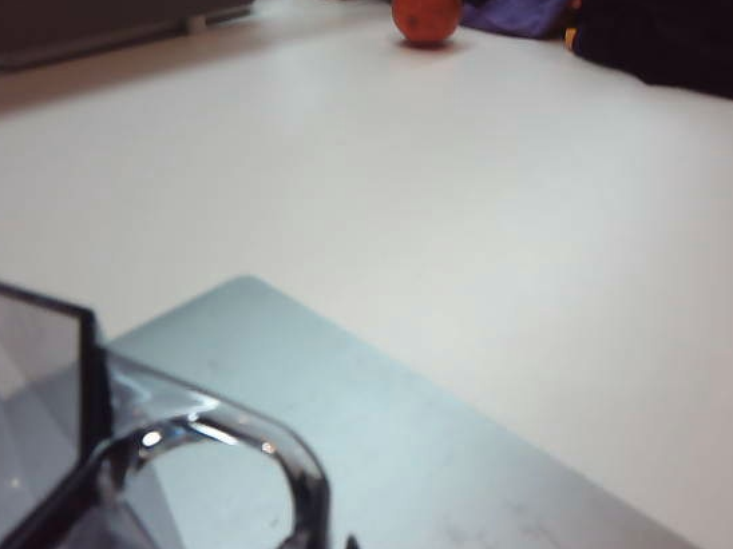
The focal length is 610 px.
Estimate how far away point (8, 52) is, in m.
0.582
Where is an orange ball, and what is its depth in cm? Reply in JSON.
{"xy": [424, 16], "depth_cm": 66.0}
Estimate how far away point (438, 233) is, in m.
0.371
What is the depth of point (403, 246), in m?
0.358
